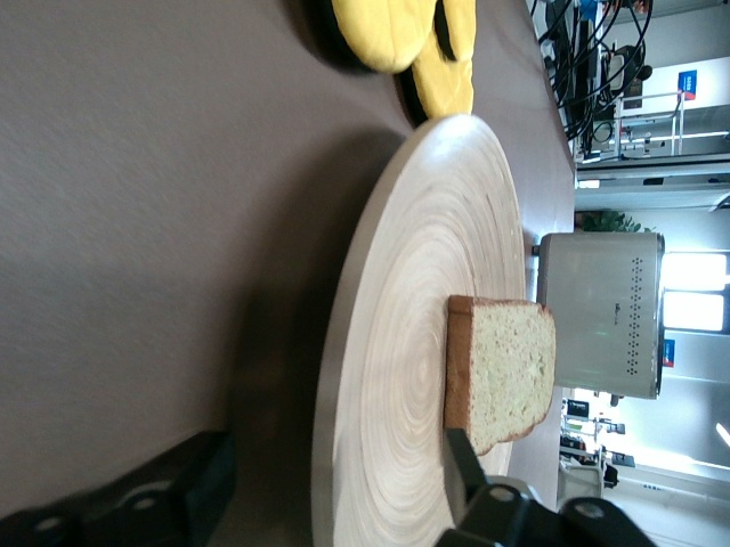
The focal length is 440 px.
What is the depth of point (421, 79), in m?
0.255
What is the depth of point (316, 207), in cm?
19.3
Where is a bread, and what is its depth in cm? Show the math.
Position in the image: (500, 341)
Endpoints: (497, 442), (503, 301)
Size in the image = √((503 − 497)² + (442 − 301)²) = 141 px
Real size ≈ 10.3 cm
Depth = focal length × real size ÷ size in the image = 440 × 10.3 ÷ 141 = 32.1 cm
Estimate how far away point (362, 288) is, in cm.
13.9
